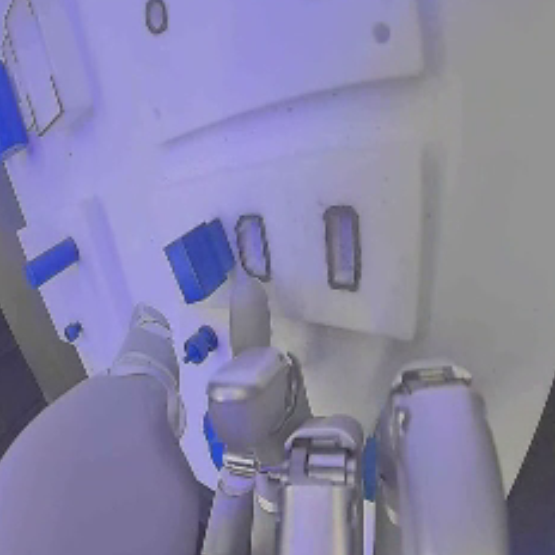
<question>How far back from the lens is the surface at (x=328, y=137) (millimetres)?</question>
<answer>109 mm</answer>
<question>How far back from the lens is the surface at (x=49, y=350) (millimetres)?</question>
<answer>400 mm</answer>
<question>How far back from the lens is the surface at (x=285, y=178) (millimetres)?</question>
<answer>117 mm</answer>
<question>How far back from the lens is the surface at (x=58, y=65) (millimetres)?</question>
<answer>137 mm</answer>
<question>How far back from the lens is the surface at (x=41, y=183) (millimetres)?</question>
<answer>217 mm</answer>
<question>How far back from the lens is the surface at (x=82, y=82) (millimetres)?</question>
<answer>148 mm</answer>
